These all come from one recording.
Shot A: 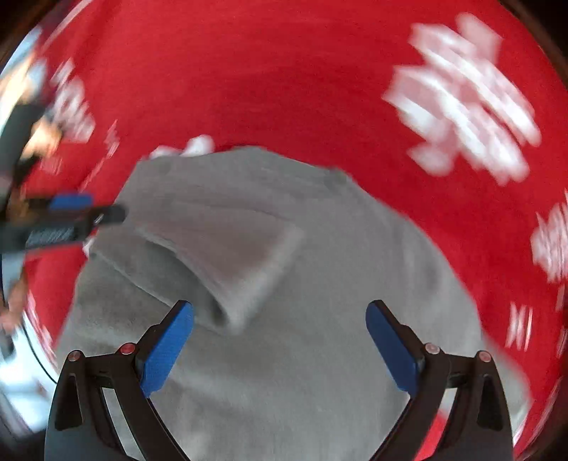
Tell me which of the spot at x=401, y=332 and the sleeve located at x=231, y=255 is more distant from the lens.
the sleeve located at x=231, y=255
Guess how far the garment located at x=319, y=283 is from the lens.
21.6 centimeters
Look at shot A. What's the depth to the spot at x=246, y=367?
18.0 centimeters
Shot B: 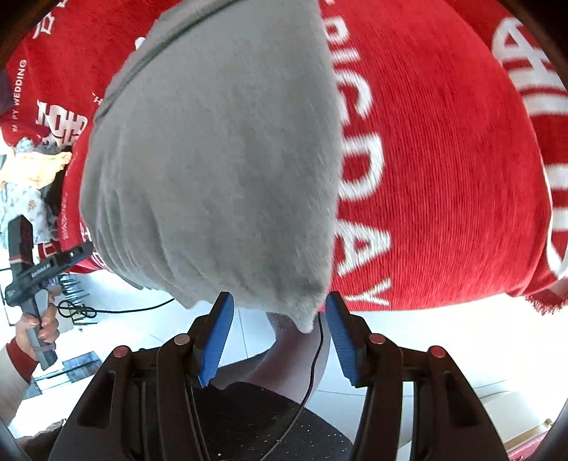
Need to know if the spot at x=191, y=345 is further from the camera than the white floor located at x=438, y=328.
no
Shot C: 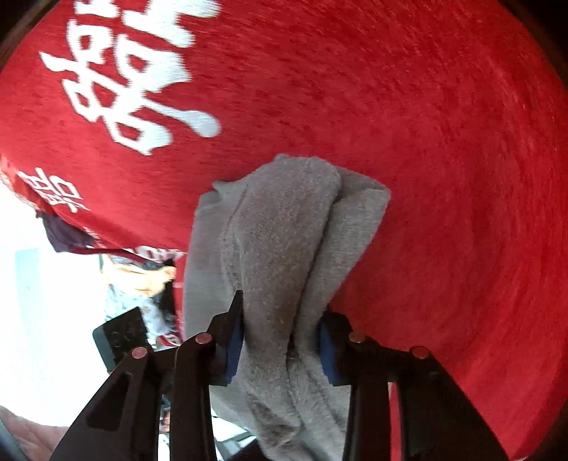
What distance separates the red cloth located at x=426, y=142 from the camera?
9.6 centimeters
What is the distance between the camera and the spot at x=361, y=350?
7.1 centimeters
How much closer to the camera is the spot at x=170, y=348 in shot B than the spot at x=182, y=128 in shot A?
23.1 centimeters
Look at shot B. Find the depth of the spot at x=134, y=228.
18.0 centimeters
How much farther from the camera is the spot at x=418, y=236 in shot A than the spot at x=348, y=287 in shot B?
11.4 centimeters
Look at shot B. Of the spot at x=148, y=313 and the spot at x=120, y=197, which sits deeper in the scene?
the spot at x=148, y=313
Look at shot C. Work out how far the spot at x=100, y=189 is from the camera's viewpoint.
27.0 centimeters
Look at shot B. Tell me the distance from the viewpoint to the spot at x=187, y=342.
7.5 centimeters
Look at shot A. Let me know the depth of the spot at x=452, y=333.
19.6 centimeters
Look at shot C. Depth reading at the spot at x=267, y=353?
10.3 centimeters
